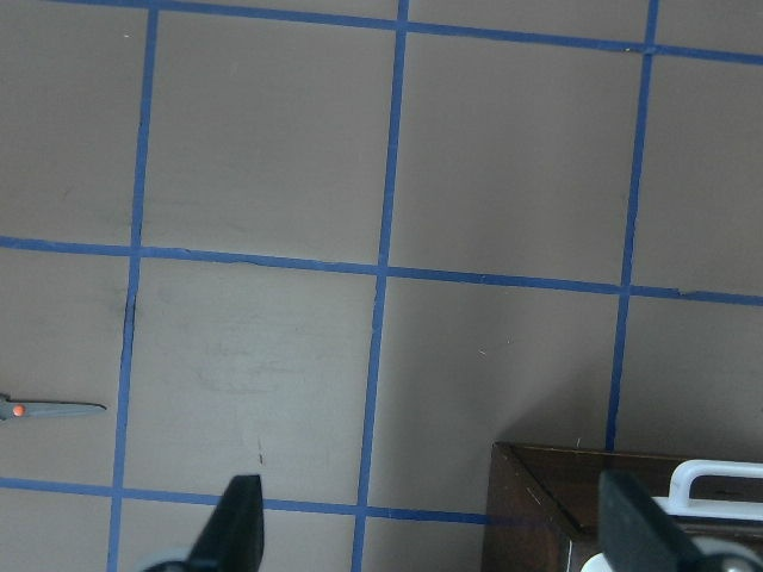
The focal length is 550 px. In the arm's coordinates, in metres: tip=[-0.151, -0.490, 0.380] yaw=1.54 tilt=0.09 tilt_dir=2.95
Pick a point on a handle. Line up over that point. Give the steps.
Handle: at (680, 505)
Spot straight below the gripper: (392, 340)
Gap right in the picture ≈ 0.195 m
Gap up in the picture ≈ -0.100 m
Picture right, in the arm's axes = (cos(yaw), sin(yaw)) = (cos(1.54), sin(1.54)) = (0.031, 1.000)
Picture up, in the arm's axes = (-sin(yaw), cos(yaw)) = (-1.000, 0.031)
Move = gap right × picture right + gap up × picture up = 0.195 × (0.031, 1.000) + (-0.100) × (-1.000, 0.031) = (0.106, 0.192) m
Target = tip + move = (-0.151, -0.490) + (0.106, 0.192) = (-0.045, -0.298) m
Length of the move = √(0.106² + 0.192²) = 0.219 m
Already lined up (within 0.02 m)? 0.219 ≥ 0.02, so no
